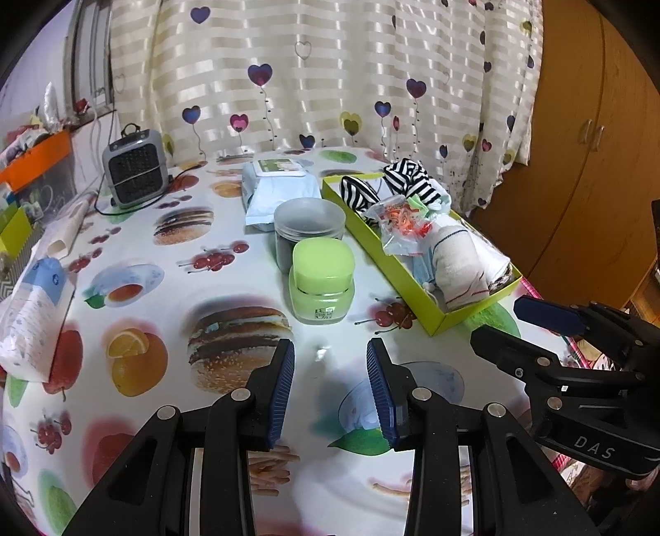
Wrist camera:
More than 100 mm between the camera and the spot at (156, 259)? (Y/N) Y
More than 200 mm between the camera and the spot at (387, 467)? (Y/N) N
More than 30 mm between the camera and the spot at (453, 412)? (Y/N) Y
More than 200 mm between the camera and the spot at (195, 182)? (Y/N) Y
